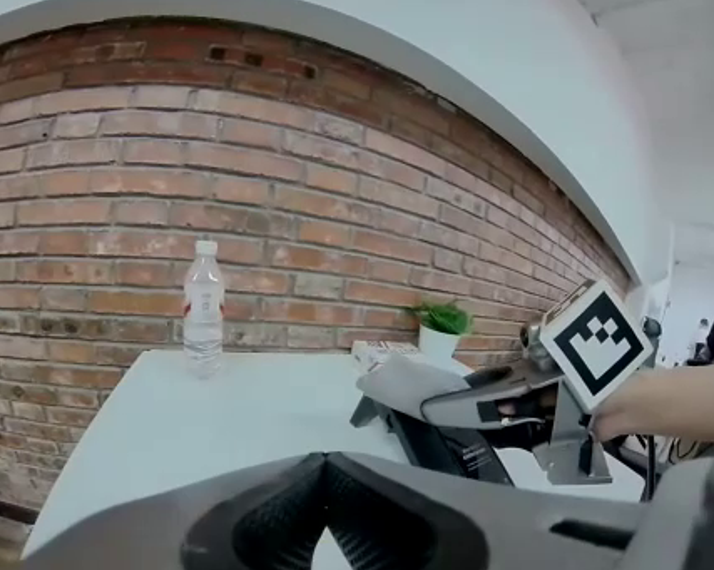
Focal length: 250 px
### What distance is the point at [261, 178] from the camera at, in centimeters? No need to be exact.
About 47 cm

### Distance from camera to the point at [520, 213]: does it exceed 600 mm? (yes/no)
Yes

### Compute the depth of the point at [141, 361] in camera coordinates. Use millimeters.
About 351 mm

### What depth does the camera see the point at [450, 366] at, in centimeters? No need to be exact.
About 62 cm

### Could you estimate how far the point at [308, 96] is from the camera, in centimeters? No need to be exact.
About 49 cm

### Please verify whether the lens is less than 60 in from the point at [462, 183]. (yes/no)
Yes

